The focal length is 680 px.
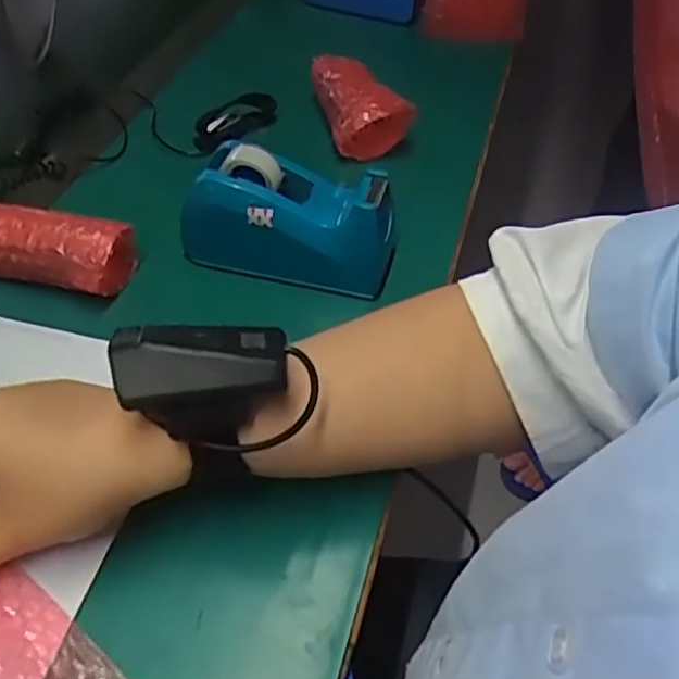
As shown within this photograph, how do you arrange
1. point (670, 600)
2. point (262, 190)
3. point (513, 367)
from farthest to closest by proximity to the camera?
1. point (262, 190)
2. point (513, 367)
3. point (670, 600)

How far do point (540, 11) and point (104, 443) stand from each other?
78.6cm

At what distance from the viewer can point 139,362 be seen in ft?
0.922

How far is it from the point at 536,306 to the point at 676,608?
0.534 feet

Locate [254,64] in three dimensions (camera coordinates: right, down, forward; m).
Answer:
(-0.090, -0.296, 0.733)

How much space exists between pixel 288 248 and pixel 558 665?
1.030 feet

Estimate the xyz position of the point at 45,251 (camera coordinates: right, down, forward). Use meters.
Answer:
(-0.185, -0.056, 0.439)

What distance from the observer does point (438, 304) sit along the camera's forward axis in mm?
342

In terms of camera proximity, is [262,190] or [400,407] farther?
[262,190]

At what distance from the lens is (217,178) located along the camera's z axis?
1.436 feet

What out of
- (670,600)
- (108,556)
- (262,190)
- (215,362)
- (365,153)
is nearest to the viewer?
(670,600)

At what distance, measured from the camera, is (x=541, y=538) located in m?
0.234

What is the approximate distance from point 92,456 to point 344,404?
0.112 m

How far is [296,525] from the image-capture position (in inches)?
13.79

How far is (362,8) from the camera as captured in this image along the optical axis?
2.470ft

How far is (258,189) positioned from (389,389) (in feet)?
0.613

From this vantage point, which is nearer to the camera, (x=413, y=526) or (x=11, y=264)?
(x=11, y=264)

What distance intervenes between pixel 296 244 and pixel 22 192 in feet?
0.793

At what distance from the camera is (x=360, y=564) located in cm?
34.5

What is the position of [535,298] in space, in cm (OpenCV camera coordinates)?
(9.1, -1.9, 31.2)

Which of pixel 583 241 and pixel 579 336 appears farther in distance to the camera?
pixel 583 241

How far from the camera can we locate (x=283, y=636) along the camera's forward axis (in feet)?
1.056

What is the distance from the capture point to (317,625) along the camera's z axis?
12.82 inches
